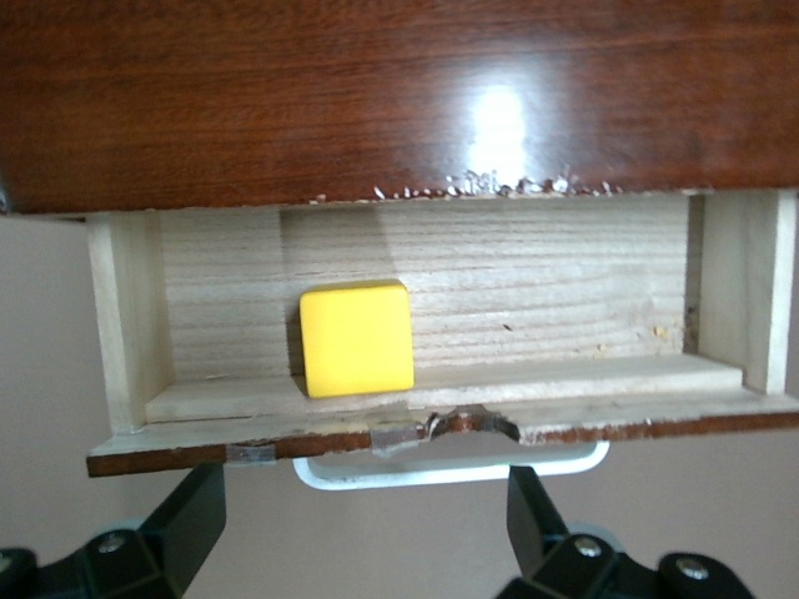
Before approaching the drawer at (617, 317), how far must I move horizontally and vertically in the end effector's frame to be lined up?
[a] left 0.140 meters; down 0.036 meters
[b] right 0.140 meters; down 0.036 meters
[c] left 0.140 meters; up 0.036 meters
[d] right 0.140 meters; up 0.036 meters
d
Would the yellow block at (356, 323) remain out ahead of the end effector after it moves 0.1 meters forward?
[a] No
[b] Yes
a
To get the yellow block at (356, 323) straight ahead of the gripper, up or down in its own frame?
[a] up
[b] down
a
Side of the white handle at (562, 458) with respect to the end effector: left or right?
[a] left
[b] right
b
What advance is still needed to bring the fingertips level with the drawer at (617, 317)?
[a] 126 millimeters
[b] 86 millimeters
a
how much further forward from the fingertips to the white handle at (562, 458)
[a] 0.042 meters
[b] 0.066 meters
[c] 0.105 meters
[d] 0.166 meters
c
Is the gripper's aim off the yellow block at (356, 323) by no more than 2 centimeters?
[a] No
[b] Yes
a
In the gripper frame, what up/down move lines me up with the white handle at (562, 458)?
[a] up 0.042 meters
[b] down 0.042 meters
b
